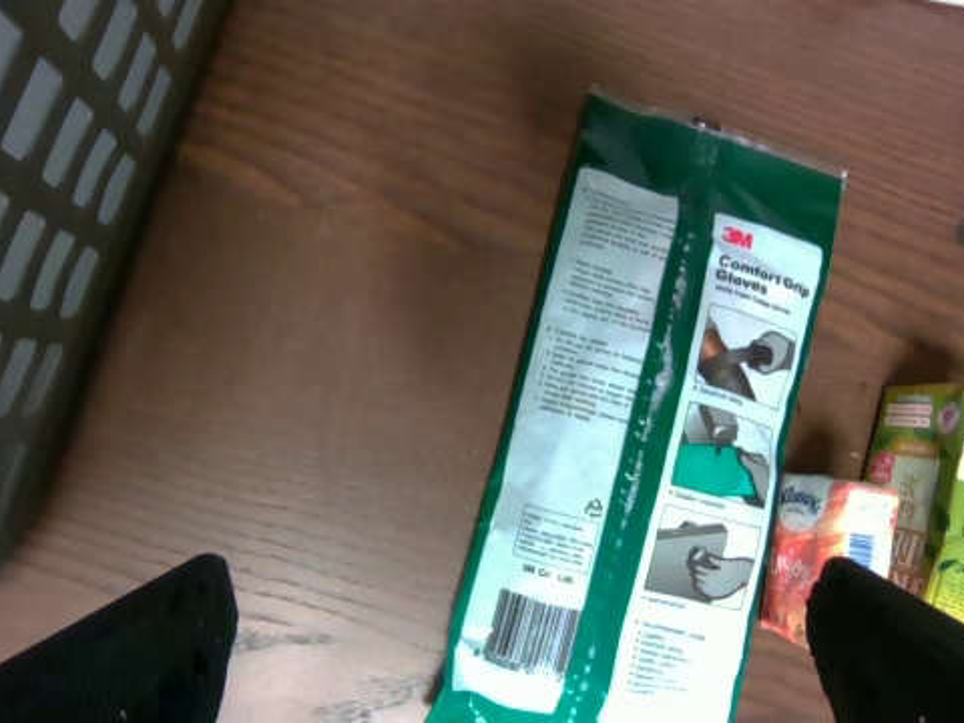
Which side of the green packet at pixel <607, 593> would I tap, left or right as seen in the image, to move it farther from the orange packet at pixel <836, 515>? right
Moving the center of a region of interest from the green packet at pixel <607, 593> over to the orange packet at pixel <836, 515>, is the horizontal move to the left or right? right
